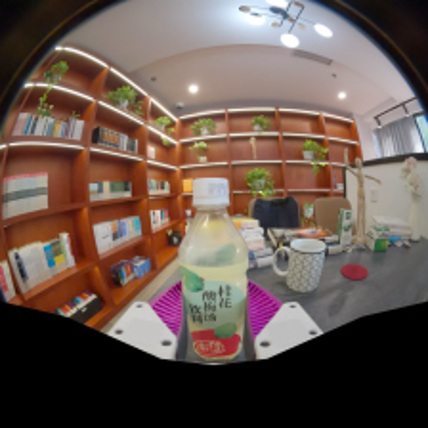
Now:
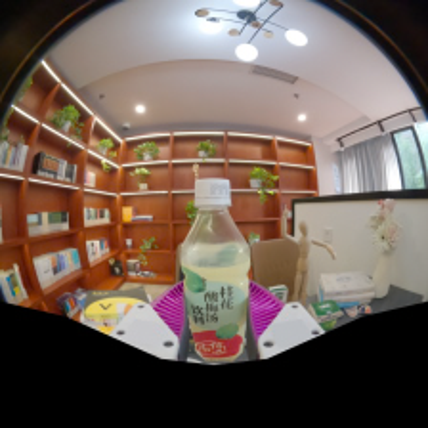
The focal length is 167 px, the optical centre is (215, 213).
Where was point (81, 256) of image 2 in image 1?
[142, 224]
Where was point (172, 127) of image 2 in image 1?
[226, 104]
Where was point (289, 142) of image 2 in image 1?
[334, 118]
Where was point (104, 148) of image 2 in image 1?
[161, 124]
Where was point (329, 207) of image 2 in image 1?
[373, 170]
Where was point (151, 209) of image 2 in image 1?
hidden
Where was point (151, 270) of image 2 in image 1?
hidden
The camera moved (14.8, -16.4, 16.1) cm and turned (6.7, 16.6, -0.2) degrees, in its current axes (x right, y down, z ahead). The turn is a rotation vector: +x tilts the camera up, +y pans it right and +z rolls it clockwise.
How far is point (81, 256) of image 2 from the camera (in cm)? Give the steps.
Same point in image 1: (142, 224)
Lens distortion: too large to triangulate
Depth by eye: about 131.6 cm
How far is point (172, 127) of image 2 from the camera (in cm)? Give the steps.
Same point in image 1: (226, 104)
Lens distortion: too large to triangulate
Depth by eye: about 228.0 cm
